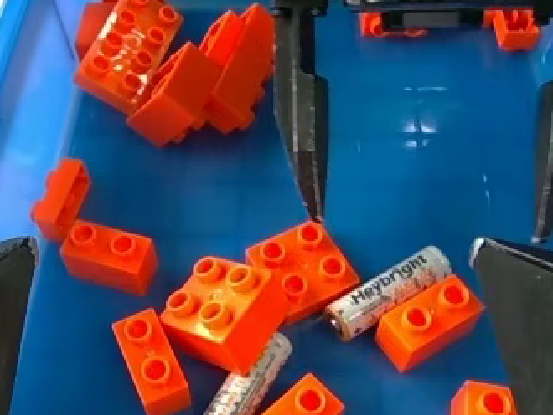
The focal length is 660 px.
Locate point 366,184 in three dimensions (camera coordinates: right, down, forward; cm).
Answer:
(3.3, -0.8, 25.8)

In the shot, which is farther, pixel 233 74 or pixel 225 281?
pixel 233 74

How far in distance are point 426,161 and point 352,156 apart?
28 mm

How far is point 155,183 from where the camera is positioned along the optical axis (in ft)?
0.849

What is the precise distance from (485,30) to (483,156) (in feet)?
0.244

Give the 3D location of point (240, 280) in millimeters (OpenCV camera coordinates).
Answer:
(-12, 23, 211)

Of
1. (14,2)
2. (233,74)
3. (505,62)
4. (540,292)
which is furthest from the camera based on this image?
(505,62)

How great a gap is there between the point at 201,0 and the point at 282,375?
18.6 cm

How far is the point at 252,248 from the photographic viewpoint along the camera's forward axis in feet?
0.761

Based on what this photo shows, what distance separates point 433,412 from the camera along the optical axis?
210 mm

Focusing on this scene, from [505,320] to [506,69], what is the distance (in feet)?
0.735

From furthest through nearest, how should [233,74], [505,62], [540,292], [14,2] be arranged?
1. [505,62]
2. [233,74]
3. [14,2]
4. [540,292]

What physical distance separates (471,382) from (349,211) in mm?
78

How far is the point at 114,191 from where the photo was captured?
25.6 cm

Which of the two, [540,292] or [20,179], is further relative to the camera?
[20,179]

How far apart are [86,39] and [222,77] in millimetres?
69

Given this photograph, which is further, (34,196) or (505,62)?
(505,62)

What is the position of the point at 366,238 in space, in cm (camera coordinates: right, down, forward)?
(3.2, 1.1, 24.4)

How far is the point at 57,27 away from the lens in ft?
0.869

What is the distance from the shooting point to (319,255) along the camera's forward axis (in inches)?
9.07

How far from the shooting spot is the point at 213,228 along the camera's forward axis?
24.7cm

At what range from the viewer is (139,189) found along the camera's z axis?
0.256 metres

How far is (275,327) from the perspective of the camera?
8.32 inches
